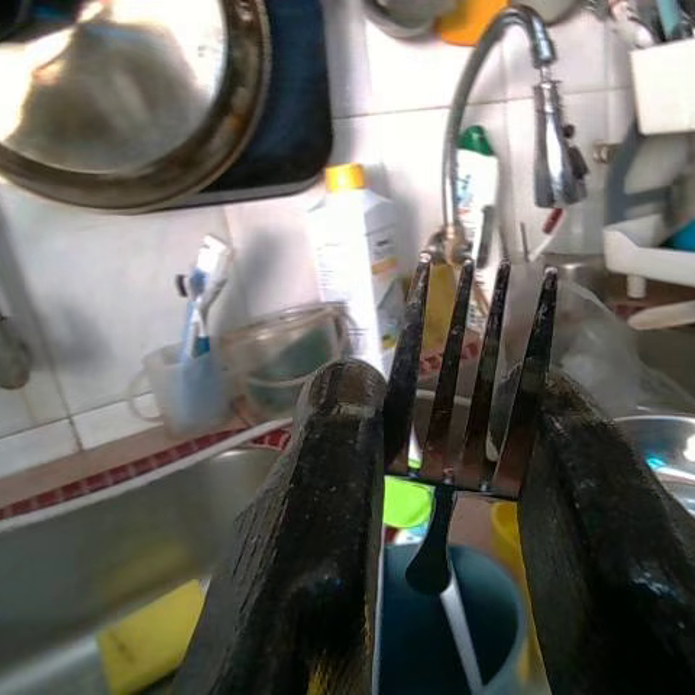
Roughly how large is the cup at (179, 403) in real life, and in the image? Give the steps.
True span: about 8.9 cm
Opposite edges: (165, 346), (188, 436)
Span in pixels = sqrt((188 - 165)^2 + (436 - 346)^2) = 93 px
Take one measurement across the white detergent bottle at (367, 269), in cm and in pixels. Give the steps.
True span: about 8.2 cm
Opposite edges: (317, 273), (397, 267)
Span in pixels = sqrt((397 - 317)^2 + (273 - 267)^2) = 80 px
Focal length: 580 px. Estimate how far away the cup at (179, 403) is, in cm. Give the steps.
Distance from the camera = focal length * true span / span in pixels = 580 * 8.9 / 93 = 55.5 cm
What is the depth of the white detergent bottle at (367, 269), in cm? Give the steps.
Distance from the camera = focal length * true span / span in pixels = 580 * 8.2 / 80 = 59.5 cm
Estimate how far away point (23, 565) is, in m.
0.471
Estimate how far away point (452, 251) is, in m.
0.686
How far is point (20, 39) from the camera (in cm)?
41.9
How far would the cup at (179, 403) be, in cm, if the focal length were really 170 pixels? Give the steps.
Distance from the camera = focal length * true span / span in pixels = 170 * 8.9 / 93 = 16.3 cm
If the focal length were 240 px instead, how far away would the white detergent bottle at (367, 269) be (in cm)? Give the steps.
Distance from the camera = focal length * true span / span in pixels = 240 * 8.2 / 80 = 24.6 cm
